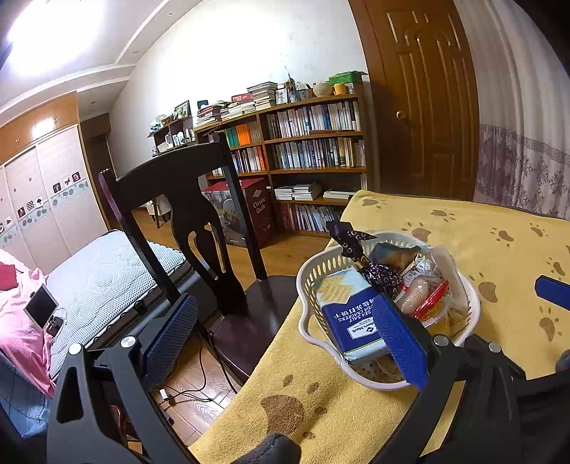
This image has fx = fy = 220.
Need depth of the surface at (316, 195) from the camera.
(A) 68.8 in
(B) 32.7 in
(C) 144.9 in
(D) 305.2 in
A
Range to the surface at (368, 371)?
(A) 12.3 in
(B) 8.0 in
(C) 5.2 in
C
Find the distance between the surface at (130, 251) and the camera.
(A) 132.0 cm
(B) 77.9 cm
A
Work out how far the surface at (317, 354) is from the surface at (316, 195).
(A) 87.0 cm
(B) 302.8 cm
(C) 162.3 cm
C
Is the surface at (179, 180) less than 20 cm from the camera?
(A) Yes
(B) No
B
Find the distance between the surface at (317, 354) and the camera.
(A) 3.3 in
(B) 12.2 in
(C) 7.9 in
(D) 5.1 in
C
